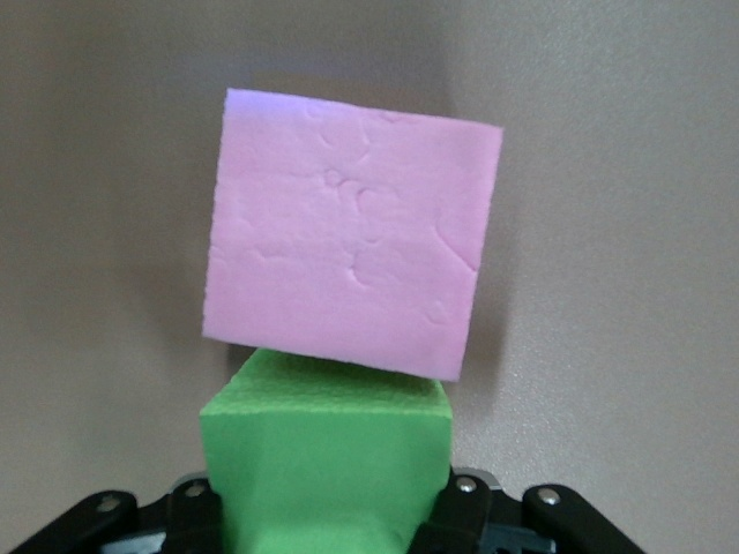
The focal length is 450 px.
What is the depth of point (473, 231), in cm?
9.9
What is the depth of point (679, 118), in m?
0.14
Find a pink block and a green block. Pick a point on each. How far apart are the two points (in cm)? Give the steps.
Pink block: at (350, 214), depth ≈ 10.1 cm
Green block: at (327, 453), depth ≈ 10.4 cm
Offset in the image plane ≈ 5.5 cm
Depth offset = 10.4 - 10.1 = 0.3 cm
Total distance = sqrt(offset in the image plane^2 + depth offset^2) = sqrt(5.5^2 + 0.3^2) = 5.5 cm
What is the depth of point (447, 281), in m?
0.10
